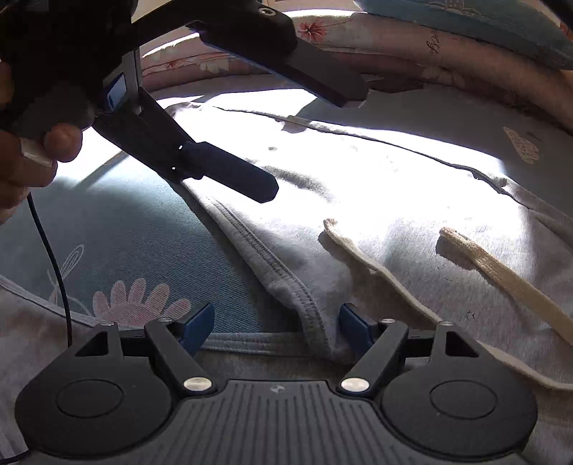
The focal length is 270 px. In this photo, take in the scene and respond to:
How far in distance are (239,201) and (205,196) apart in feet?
0.133

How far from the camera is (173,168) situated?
0.139 metres

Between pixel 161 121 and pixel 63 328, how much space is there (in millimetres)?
202

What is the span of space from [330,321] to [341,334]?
11 millimetres

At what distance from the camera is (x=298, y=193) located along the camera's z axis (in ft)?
0.824

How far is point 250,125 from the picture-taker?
1.260 feet

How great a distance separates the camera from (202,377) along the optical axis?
0.059 metres

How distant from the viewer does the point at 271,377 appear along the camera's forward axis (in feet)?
0.469

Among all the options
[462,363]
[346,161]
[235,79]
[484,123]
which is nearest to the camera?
[462,363]

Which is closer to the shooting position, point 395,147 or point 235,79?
point 395,147

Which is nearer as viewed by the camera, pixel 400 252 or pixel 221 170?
pixel 221 170

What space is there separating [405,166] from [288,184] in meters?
0.128

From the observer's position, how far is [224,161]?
139mm

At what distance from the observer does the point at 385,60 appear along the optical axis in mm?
537

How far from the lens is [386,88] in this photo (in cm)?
46.9

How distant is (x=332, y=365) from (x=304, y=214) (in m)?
0.130

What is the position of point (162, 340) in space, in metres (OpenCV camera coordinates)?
(-0.037, 0.030, 0.075)

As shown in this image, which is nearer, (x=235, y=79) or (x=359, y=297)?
(x=359, y=297)

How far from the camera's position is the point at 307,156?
0.971 ft

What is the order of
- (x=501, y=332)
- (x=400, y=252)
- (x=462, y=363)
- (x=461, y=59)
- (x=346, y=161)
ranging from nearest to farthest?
(x=462, y=363) → (x=501, y=332) → (x=400, y=252) → (x=346, y=161) → (x=461, y=59)

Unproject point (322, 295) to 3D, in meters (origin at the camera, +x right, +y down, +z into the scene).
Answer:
(0.027, 0.032, 0.167)

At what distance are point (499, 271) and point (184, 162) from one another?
22.5 centimetres

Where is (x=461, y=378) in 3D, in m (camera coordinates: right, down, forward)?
(0.046, 0.034, 0.050)
